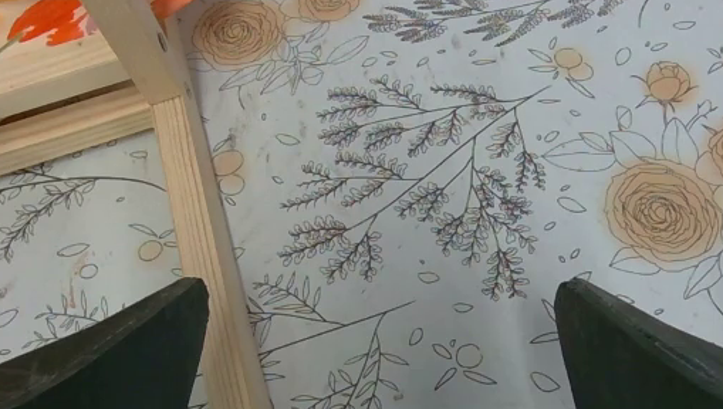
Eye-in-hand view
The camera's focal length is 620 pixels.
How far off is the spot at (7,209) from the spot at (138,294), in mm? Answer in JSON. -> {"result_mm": 66}
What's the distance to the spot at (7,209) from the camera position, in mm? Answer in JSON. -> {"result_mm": 232}
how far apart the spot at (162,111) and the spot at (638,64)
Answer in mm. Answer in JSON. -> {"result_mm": 179}
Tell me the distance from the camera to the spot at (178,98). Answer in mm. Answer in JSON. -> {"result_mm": 219}
